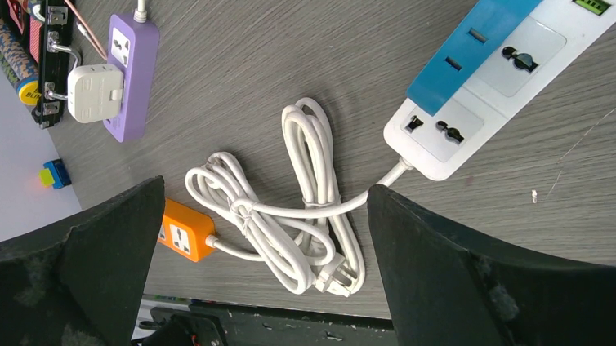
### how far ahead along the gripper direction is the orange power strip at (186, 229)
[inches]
Around 4.3 in to go.

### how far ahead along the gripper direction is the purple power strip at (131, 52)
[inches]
Around 9.5 in to go.

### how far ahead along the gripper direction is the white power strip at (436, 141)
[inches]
Around 2.1 in to go.

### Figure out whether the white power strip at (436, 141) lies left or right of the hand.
The white power strip at (436, 141)? right.

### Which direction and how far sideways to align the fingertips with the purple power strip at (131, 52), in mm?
Roughly 150 mm to the left for the purple power strip at (131, 52).

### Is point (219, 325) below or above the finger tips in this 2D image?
In the 2D image, point (219, 325) is below the finger tips.

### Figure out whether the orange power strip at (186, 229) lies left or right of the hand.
That's left.

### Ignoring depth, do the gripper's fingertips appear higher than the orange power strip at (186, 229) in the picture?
Yes.

